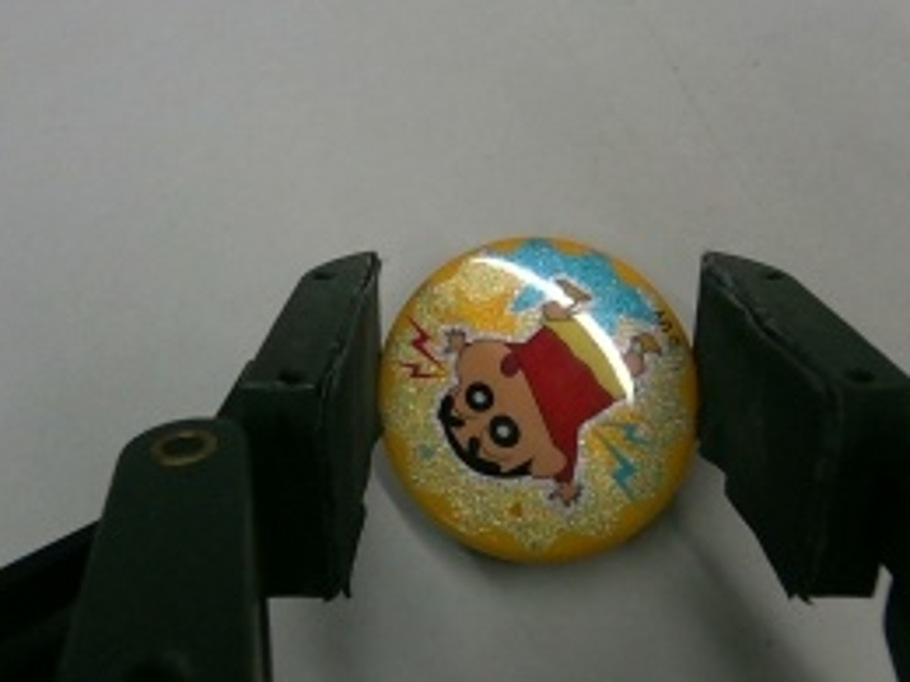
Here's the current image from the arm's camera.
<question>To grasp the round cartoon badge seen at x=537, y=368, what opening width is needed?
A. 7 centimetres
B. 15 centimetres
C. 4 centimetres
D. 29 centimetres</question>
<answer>C</answer>
